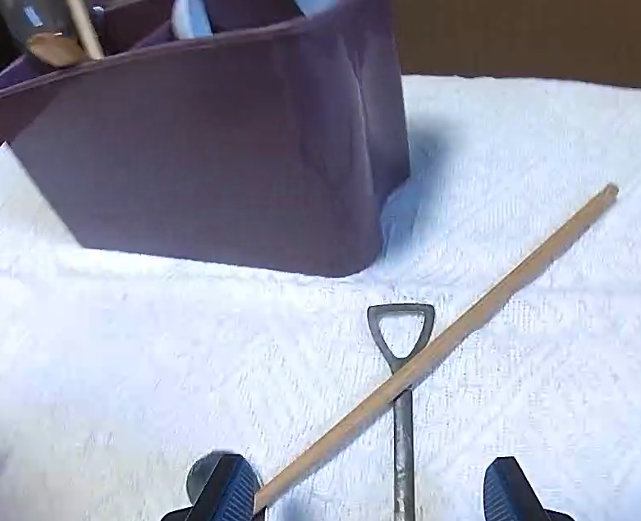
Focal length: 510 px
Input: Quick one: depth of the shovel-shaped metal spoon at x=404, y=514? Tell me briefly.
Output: The distance between the lens and the shovel-shaped metal spoon at x=404, y=514 is 133 mm.
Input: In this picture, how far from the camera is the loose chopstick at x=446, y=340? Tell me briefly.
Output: The depth of the loose chopstick at x=446, y=340 is 167 mm.
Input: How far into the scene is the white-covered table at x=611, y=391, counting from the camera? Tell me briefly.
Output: From the lens, the white-covered table at x=611, y=391 is about 141 mm away.
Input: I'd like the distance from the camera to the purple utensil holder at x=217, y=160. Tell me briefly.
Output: The purple utensil holder at x=217, y=160 appears at a camera distance of 175 mm.
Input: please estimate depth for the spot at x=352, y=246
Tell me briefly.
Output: Looking through the camera, the spot at x=352, y=246 is about 196 mm away.
